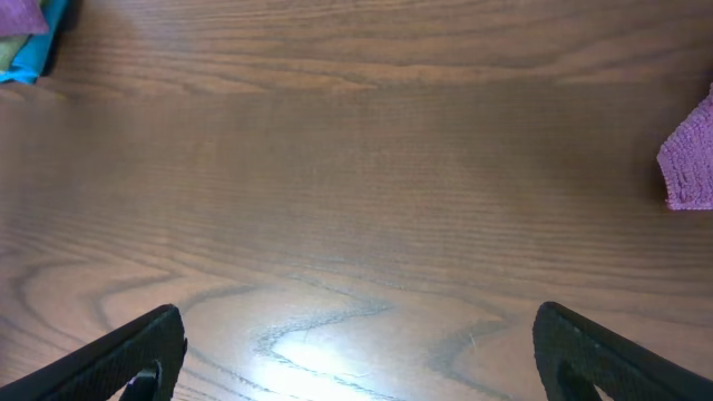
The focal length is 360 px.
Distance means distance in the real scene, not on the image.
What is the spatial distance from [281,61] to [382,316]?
9.82 inches

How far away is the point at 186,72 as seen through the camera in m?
0.376

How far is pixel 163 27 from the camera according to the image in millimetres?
399

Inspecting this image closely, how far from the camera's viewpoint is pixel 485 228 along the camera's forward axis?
26.6 centimetres

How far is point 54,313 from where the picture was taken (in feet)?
1.186

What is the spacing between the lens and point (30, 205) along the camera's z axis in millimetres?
400

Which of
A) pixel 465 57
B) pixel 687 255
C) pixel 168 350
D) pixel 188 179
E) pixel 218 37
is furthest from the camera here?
pixel 218 37

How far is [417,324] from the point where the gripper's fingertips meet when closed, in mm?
186

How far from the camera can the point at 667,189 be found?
0.239 m

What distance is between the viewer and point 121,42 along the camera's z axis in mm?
412

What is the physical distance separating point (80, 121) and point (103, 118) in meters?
0.033

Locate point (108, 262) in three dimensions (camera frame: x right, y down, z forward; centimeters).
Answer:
(-24.2, 6.3, 35.5)

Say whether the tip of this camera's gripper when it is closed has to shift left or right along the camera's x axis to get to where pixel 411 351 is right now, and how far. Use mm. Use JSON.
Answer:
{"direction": "right", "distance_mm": 43}

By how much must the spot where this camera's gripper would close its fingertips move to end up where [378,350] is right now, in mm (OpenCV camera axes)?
(19, 78, 174)

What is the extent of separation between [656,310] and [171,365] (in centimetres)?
27.7

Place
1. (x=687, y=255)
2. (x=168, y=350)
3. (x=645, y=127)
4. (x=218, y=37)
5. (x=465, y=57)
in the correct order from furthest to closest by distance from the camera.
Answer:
(x=218, y=37) > (x=465, y=57) > (x=645, y=127) > (x=687, y=255) > (x=168, y=350)

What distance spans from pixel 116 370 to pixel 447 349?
9.00 inches

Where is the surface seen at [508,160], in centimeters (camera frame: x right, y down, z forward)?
(11.7, -2.9, 27.1)

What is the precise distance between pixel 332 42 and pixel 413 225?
0.186 m

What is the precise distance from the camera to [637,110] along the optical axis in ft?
0.830

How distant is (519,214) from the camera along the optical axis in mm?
261

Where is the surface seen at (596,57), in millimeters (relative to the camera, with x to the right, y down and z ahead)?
(182, -106, 268)

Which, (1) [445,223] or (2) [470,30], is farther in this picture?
(2) [470,30]

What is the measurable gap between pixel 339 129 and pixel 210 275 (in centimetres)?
17.3

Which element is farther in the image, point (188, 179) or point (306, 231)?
point (188, 179)

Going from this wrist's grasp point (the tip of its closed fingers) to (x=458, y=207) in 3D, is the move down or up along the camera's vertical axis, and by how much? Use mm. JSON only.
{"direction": "up", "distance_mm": 28}

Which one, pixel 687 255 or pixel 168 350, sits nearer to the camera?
pixel 168 350
